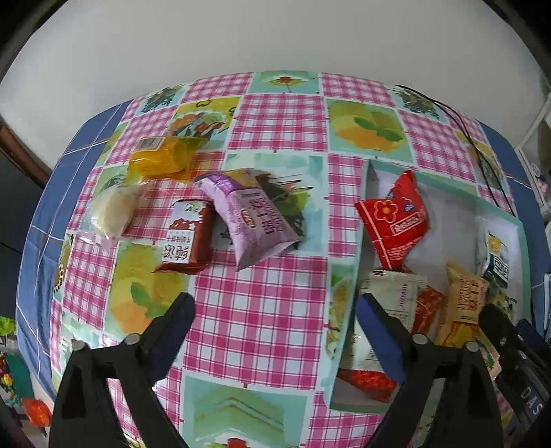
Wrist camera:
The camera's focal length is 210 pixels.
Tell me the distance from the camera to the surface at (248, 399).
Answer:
approximately 146 mm
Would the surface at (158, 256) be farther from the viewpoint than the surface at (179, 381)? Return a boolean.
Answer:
true
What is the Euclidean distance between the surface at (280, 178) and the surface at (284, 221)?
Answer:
approximately 65 mm
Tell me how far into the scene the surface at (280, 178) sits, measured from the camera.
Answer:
approximately 224 mm
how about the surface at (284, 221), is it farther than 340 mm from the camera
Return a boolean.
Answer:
false
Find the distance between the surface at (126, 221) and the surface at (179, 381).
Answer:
approximately 181 mm
